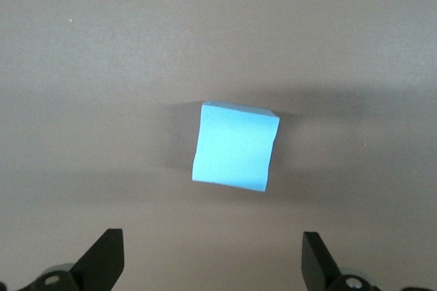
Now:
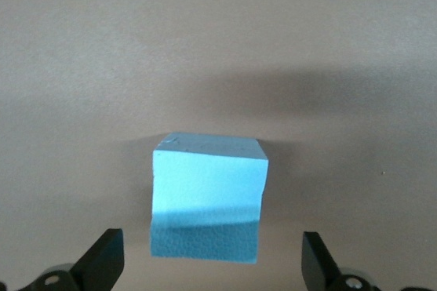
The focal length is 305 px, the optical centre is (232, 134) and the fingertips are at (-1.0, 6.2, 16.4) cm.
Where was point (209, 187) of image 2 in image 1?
[237, 134]
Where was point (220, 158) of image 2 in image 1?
[246, 113]
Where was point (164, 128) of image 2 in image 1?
[203, 96]
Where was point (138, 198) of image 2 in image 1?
[178, 151]
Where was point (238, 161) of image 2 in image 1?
[259, 117]
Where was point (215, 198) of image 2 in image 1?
[240, 143]
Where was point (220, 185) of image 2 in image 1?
[244, 133]
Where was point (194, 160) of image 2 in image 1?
[229, 114]
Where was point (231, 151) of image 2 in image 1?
[253, 111]
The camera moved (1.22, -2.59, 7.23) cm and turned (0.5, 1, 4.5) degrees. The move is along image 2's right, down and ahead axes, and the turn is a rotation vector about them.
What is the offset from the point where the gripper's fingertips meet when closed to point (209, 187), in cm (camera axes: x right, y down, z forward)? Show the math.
In image 1: (237, 134)
Lens distortion: small
With the camera's turn undone = (237, 134) rotated by (-0.5, -1, -4.5) degrees = (232, 136)
Shift in y = 136 - 187 = -51 px
Pixels from centre = 136 - 134 = 2 px
Depth = (focal length · move down - pixels from centre · move ahead) / shift = (305 · (-2.59) - 2 · 7.23) / (-51) = (-789.95 - 14.46) / (-51) = -804.41 / (-51) = 15.8 cm
Right of the camera = (x - centre x) · depth / focal length = (209 - 232) · 15.8 / 305 = -1.2 cm
Down from the camera = (y - centre y) · depth / focal length = (187 - 134) · 15.8 / 305 = 2.7 cm
From the fingertips = (right, down, depth) - fingertips = (-1.2, 2.7, 15.8) - (-1.0, 6.2, 16.4) = (-0.2, -3.5, -0.6) cm
Between the fingers? no
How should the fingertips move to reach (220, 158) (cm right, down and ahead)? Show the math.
In image 1: (246, 113)
Lens distortion: small
With the camera's turn undone = (246, 113) rotated by (-0.5, -1, -4.5) degrees = (239, 115)
Shift in y = 115 - 158 = -43 px
Pixels from centre = 115 - 134 = -19 px
Depth = (focal length · move down - pixels from centre · move ahead) / shift = (305 · (-2.59) - (-19) · 7.23) / (-43) = (-789.95 - (-137.37)) / (-43) = -652.58 / (-43) = 15.2 cm
Right of the camera = (x - centre x) · depth / focal length = (220 - 232) · 15.2 / 305 = -0.6 cm
Down from the camera = (y - centre y) · depth / focal length = (158 - 134) · 15.2 / 305 = 1.2 cm
From the fingertips = (right, down, depth) - fingertips = (-0.6, 1.2, 15.2) - (-1.0, 6.2, 16.4) = (0.4, -5.0, -1.2) cm
Between the fingers? no
